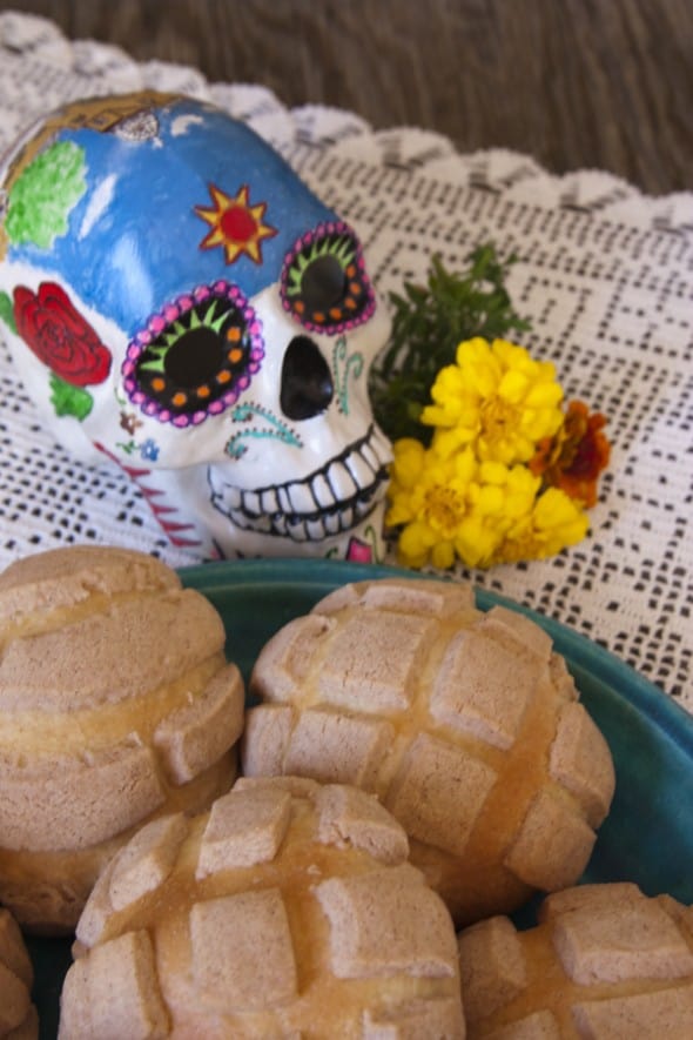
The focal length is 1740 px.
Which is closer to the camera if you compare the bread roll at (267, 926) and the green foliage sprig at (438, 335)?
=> The bread roll is closest.
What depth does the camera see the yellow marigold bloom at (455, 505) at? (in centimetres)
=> The camera is 59.5cm from the yellow marigold bloom at (455, 505).
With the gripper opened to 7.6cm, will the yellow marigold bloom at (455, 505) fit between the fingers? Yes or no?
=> yes
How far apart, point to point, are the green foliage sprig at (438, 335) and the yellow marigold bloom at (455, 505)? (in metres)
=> That's roughly 0.075m.
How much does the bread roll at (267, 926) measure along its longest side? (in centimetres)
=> Probably 9.0cm.
